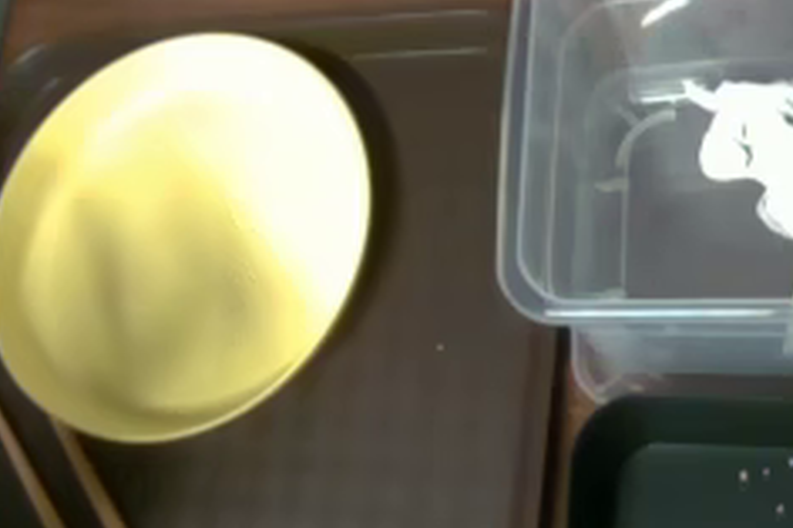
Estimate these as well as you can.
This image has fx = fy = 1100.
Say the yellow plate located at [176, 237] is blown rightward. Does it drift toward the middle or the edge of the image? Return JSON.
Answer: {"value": "the middle"}
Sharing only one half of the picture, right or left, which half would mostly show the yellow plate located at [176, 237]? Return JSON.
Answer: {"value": "left"}
